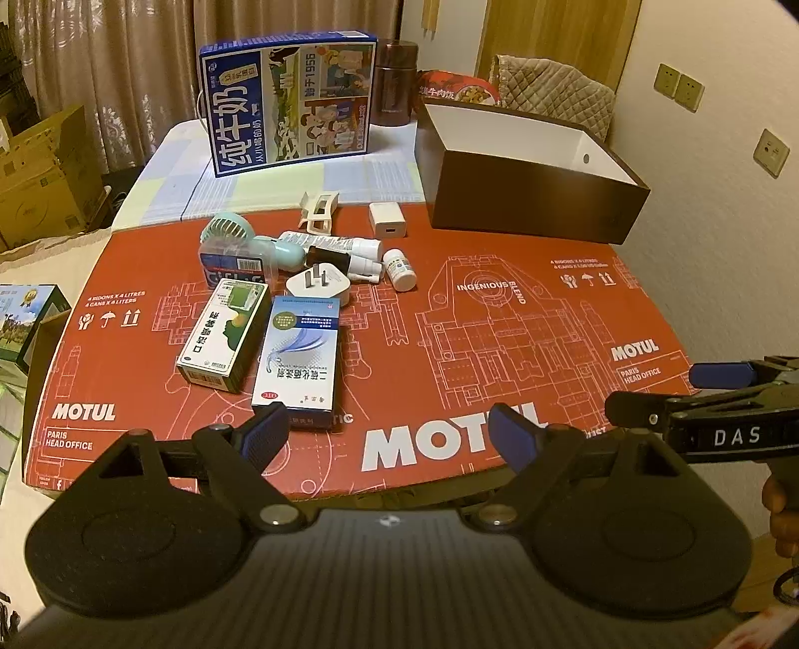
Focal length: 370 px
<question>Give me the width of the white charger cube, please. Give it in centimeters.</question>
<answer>4.6</answer>
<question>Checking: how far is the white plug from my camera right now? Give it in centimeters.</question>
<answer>37.7</answer>
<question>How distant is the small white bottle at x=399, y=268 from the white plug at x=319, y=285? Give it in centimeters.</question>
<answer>9.0</answer>
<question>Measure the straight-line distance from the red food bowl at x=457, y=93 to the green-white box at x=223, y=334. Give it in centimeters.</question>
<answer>72.9</answer>
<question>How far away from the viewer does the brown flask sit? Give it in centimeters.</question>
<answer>68.4</answer>
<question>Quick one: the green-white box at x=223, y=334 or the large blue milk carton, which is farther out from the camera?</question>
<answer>large blue milk carton</answer>
